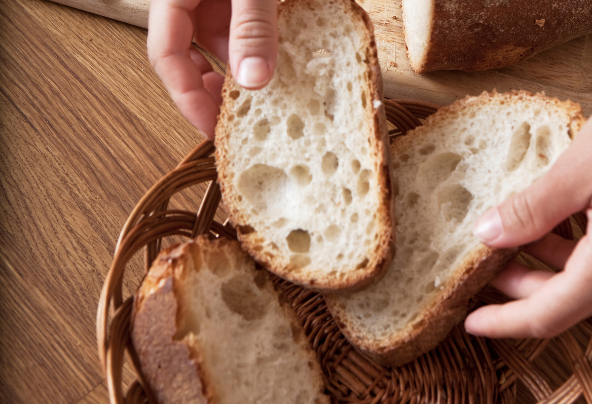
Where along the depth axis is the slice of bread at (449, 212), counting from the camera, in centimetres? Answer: 30.2 cm from the camera.
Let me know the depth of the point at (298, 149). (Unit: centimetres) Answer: Somewhere near 29.9 cm.
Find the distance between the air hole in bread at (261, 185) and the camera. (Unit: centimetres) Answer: Maybe 30.8 cm.
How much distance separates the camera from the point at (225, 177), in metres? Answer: 0.300 m, roughly.
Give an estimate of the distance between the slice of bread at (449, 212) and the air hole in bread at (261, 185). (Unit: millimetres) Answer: Looks like 85 mm.
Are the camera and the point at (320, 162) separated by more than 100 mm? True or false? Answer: True.
